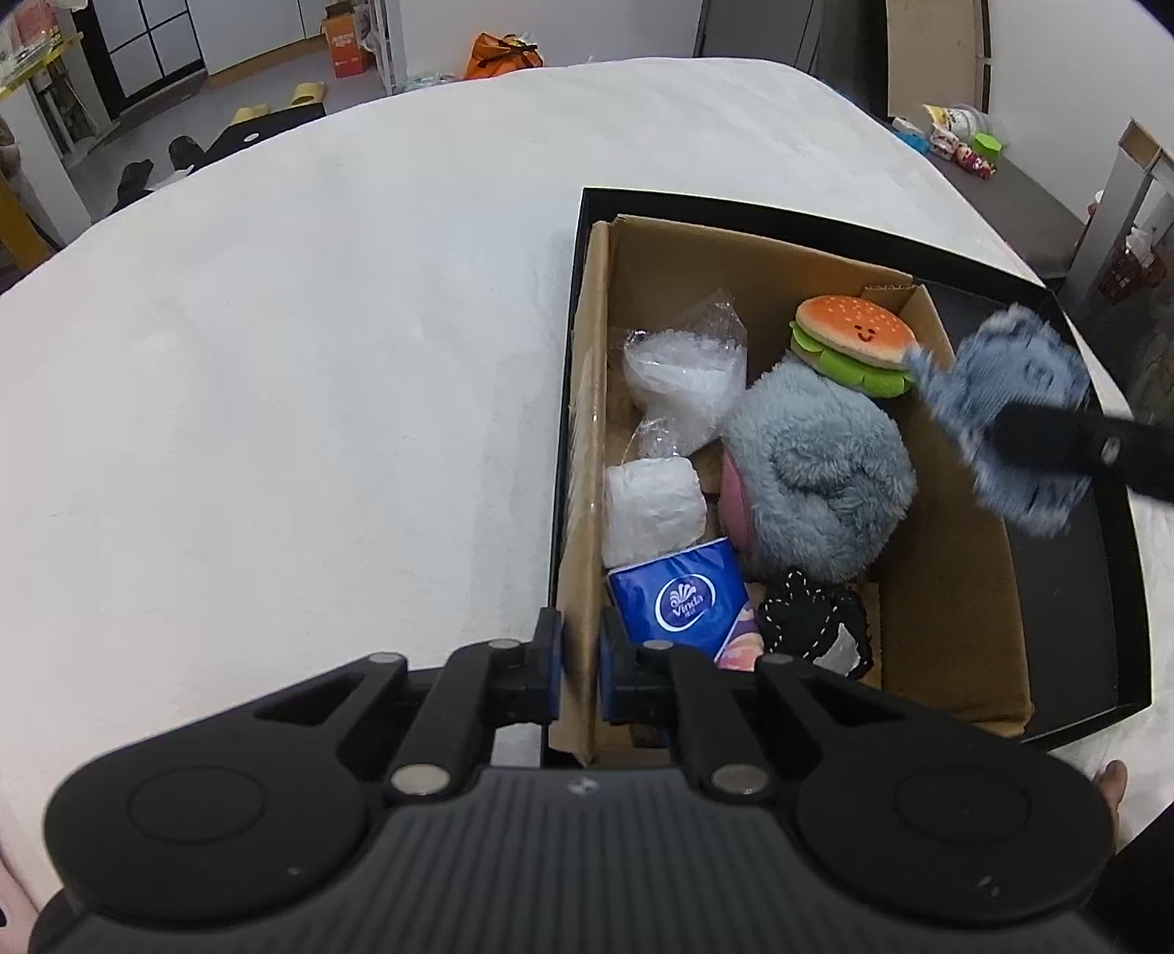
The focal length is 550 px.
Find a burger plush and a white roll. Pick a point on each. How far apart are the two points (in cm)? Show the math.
Burger plush: at (855, 342), depth ≈ 18.0 cm
White roll: at (654, 511), depth ≈ 19.9 cm
Difference across the image ≈ 9.9 cm
Depth difference = 19.9 - 18.0 = 1.9 cm
Total distance = √(difference across the image² + depth difference²) = √(9.9² + 1.9²) = 10.1 cm
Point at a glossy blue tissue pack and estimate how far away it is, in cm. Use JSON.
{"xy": [683, 599], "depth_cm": 18.8}
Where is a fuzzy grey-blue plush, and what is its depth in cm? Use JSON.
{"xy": [815, 485], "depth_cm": 18.4}
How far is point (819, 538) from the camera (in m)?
0.18
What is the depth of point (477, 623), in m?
0.22
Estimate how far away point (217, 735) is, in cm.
5.8
